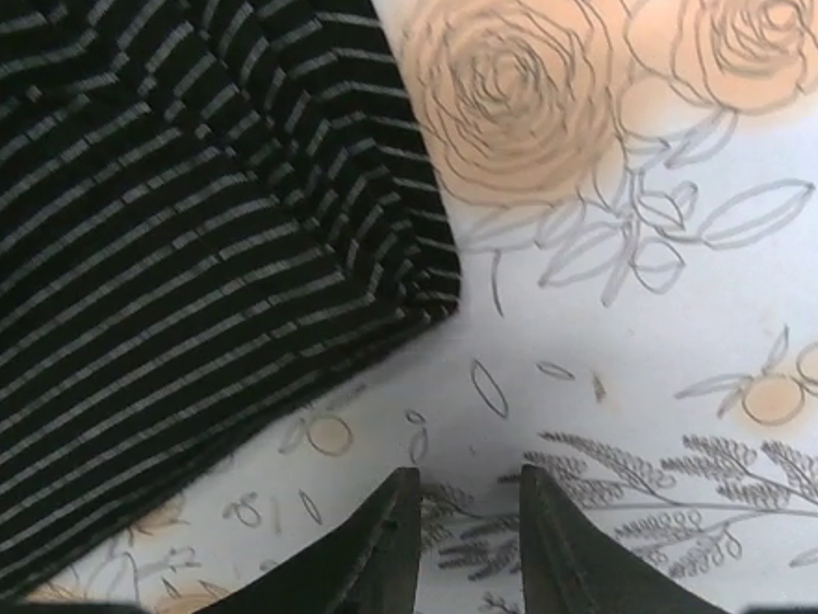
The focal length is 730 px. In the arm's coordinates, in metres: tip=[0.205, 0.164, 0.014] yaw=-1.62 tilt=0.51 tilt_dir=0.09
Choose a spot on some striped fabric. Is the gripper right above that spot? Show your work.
Striped fabric: pixel (164, 217)
Where the gripper would land: (470, 476)
Error right in the image ≈ -0.054 m
Error up in the image ≈ 0.054 m
Image right, in the arm's axes = (cos(yaw), sin(yaw)) = (cos(-1.62), sin(-1.62)) = (-0.049, -0.999)
Image up, in the arm's axes = (-sin(yaw), cos(yaw)) = (0.999, -0.049)
Move = error right × image right + error up × image up = -0.054 × (-0.049, -0.999) + 0.054 × (0.999, -0.049) = (0.057, 0.051) m
New position = tip + move = (0.205, 0.164) + (0.057, 0.051) = (0.262, 0.215) m
Length of the move = √(0.057² + 0.051²) = 0.076 m
Lined up (within 0.02 m)? 0.076 ≥ 0.02, so no
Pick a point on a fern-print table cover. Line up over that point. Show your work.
Fern-print table cover: pixel (754, 171)
Where the gripper would land: (470, 476)
Error right in the image ≈ 0.050 m
Error up in the image ≈ 0.063 m
Image right, in the arm's axes = (cos(yaw), sin(yaw)) = (cos(-1.62), sin(-1.62)) = (-0.049, -0.999)
Image up, in the arm's axes = (-sin(yaw), cos(yaw)) = (0.999, -0.049)
Move = error right × image right + error up × image up = 0.050 × (-0.049, -0.999) + 0.063 × (0.999, -0.049) = (0.060, -0.053) m
New position = tip + move = (0.205, 0.164) + (0.060, -0.053) = (0.265, 0.111) m
Length of the move = √(0.060² + (-0.053)²) = 0.080 m
Lined up already (within 0.02 m)? 0.080 ≥ 0.02, so no
